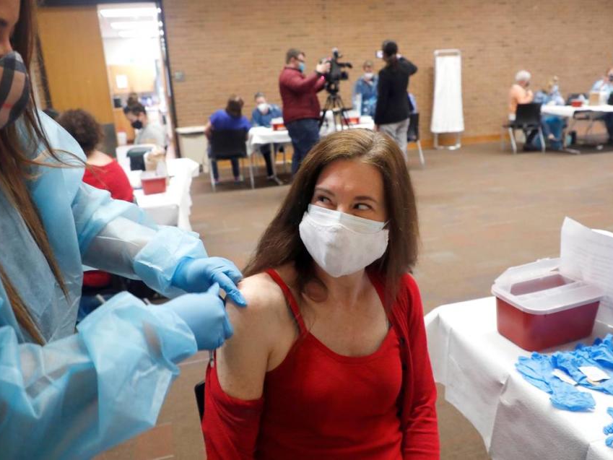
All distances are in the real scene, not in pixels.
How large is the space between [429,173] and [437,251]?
3.09 meters

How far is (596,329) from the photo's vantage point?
4.10 ft

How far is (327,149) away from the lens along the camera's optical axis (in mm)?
1081

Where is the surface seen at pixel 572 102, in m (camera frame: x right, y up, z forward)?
(4.10, 1.96, 7.45)

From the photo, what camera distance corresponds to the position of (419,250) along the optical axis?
4.07 feet

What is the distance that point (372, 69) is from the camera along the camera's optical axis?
7929 mm

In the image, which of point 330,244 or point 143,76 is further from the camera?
point 143,76

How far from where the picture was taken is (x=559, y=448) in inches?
37.8

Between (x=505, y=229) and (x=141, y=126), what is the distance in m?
3.85

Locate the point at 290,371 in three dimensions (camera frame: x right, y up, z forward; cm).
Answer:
(-3, -29, 99)

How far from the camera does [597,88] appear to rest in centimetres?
897

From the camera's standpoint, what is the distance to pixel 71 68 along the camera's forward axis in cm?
740

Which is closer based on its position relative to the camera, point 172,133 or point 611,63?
point 172,133

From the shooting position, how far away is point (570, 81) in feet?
30.9

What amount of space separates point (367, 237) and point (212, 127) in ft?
17.5

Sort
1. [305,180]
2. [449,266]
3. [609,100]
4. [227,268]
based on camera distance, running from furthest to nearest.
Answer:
[609,100], [449,266], [305,180], [227,268]

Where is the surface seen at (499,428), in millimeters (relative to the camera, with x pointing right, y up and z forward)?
(453, -467, 1132)

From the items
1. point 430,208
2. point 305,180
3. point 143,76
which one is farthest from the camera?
point 143,76

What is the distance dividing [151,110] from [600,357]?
11.4 meters

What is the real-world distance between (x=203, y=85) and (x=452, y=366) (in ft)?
23.0

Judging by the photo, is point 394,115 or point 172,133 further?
point 172,133

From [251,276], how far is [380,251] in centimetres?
30

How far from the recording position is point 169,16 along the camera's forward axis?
708cm
